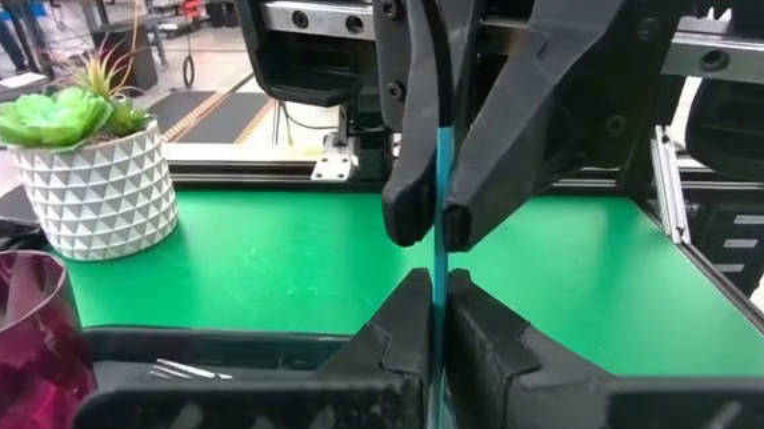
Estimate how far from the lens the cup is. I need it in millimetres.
Roughly 250 mm.

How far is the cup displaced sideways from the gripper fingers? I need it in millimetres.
Left 234 mm.

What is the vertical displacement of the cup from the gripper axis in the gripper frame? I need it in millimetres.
Down 105 mm.

